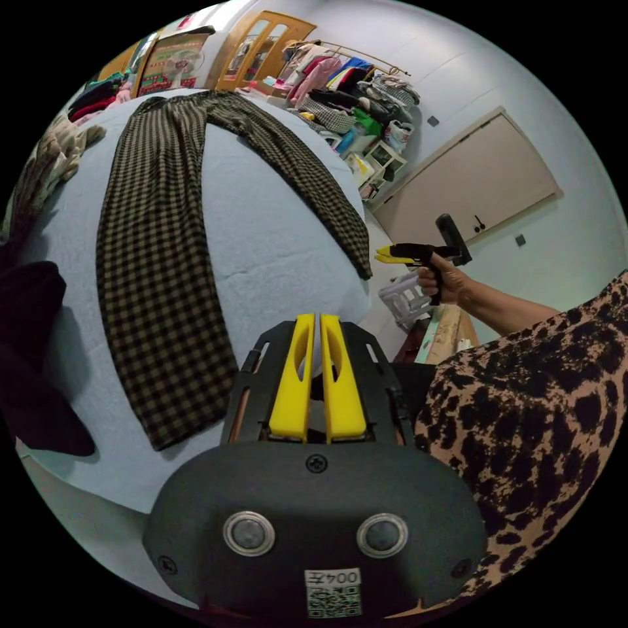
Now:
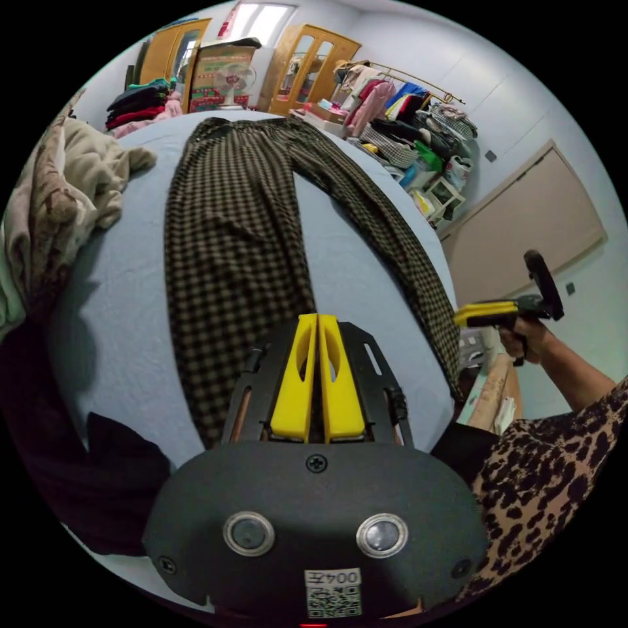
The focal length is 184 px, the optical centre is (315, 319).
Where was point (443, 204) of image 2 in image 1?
[383, 165]
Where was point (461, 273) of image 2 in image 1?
[405, 232]
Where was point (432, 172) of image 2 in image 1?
[371, 136]
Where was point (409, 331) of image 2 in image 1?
[298, 215]
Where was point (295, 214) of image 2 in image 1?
[199, 144]
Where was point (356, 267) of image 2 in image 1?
[247, 172]
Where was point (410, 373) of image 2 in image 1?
[298, 244]
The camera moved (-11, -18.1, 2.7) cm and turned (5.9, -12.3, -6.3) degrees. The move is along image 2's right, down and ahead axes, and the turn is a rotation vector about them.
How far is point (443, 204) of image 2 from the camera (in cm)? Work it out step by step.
Match in image 1: (383, 165)
Lens distortion: too large to triangulate
Estimated depth ≈ 131.9 cm
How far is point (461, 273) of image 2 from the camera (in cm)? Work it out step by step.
Match in image 1: (405, 232)
Lens distortion: too large to triangulate
Estimated depth ≈ 170.7 cm
